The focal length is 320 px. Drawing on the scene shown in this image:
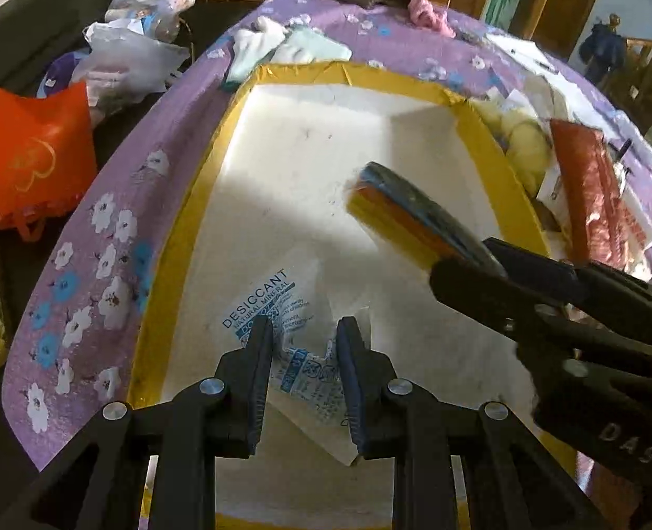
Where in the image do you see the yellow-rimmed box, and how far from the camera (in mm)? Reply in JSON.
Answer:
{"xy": [182, 243], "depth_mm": 136}

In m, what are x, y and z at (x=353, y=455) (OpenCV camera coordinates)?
(0.013, 0.082, 0.122)

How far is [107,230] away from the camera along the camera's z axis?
0.521 feet

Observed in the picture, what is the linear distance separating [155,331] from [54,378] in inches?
3.00

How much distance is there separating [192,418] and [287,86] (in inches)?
9.77

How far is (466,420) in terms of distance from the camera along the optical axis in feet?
0.22

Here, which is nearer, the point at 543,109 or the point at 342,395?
the point at 342,395

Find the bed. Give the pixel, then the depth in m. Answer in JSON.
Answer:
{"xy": [98, 243], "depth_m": 0.155}

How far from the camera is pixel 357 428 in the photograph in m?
0.07

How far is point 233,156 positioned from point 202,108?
2.55 inches

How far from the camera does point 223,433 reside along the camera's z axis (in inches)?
2.46

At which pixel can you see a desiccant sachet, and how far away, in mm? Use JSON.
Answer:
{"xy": [277, 327], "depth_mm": 119}

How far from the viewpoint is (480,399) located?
148 mm

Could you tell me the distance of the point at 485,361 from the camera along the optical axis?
0.16 m

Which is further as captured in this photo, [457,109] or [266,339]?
[457,109]

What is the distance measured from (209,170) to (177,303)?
7.2 cm

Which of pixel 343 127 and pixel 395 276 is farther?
pixel 343 127

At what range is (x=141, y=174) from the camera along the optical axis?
17.5 cm

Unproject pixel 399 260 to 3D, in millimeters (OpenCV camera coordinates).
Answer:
(43, -3, 186)

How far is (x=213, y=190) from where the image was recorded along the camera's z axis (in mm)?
183
